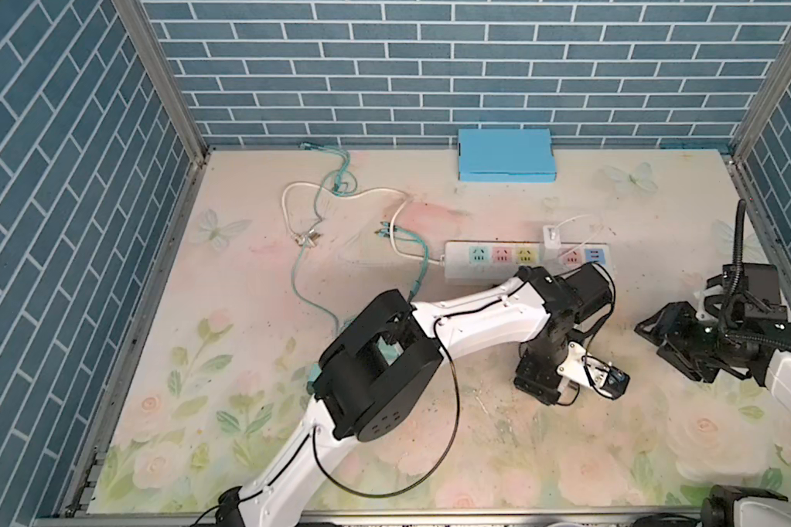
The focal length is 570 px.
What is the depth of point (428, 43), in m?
1.073
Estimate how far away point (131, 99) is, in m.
1.038
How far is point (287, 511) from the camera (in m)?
0.634
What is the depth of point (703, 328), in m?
0.748
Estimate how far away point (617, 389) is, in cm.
78.4
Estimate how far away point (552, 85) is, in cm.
115.5
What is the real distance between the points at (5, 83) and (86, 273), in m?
0.309
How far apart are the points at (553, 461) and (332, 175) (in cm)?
68.8
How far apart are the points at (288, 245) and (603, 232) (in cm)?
60.6
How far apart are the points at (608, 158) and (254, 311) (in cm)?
79.2
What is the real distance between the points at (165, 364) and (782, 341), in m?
0.880
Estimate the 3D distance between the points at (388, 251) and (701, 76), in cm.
71.0
